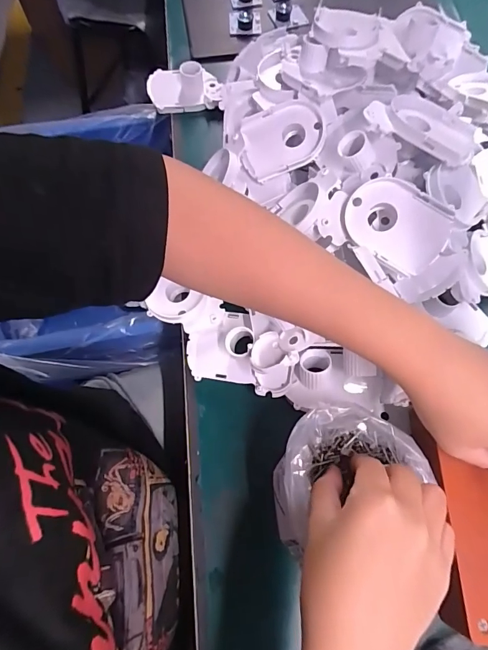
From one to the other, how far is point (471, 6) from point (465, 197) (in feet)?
4.67

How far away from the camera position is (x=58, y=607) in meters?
0.20

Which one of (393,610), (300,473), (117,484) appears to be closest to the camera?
(393,610)

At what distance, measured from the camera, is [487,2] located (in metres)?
1.27

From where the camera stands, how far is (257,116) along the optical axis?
40.1 cm

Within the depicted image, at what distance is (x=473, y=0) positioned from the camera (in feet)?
4.21

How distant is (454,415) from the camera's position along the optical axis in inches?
9.44

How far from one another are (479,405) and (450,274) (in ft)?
0.51

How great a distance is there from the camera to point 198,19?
607mm

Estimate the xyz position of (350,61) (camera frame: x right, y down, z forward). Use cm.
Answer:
(9.9, -24.3, 36.8)

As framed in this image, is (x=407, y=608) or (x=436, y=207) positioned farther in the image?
(x=436, y=207)

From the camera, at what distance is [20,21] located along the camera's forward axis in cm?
128.7

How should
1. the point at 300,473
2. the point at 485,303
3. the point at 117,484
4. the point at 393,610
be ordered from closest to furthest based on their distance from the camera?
the point at 393,610 < the point at 300,473 < the point at 117,484 < the point at 485,303

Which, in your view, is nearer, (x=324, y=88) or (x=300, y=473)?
(x=300, y=473)

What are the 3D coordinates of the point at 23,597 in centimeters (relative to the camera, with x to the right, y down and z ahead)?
(-10.5, 13.0, 18.7)

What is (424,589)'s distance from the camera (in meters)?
0.20

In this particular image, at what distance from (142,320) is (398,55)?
1.370 ft

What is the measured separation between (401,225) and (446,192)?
0.190 feet

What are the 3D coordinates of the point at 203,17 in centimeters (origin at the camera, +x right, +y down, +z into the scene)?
(-6.1, -46.5, 60.2)

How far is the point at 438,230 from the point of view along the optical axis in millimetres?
329

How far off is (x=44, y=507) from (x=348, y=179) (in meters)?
0.35

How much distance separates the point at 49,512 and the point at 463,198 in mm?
395

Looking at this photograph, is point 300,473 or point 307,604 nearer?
point 307,604
